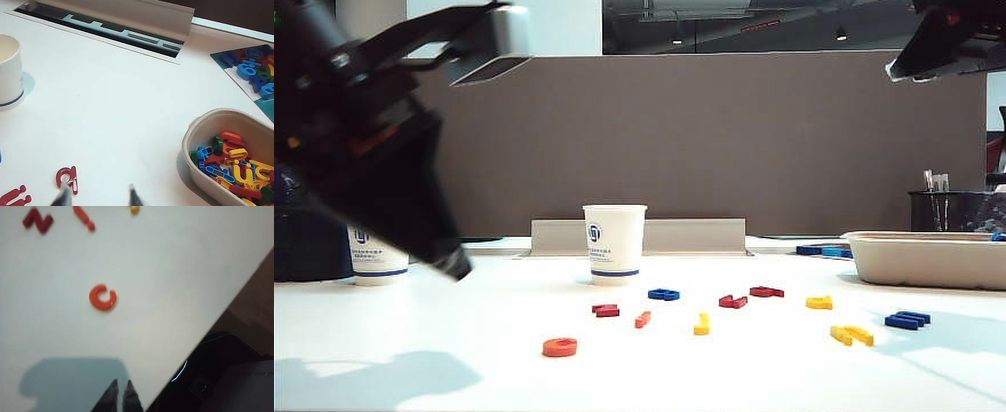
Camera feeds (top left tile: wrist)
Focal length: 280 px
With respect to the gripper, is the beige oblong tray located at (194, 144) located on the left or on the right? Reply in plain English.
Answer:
To center on the beige oblong tray located at (194, 144), the arm must translate right.
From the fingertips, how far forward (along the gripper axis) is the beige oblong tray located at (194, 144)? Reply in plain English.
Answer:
Projected onto the approach axis, the distance from the fingertips to the beige oblong tray located at (194, 144) comes to 7 inches.
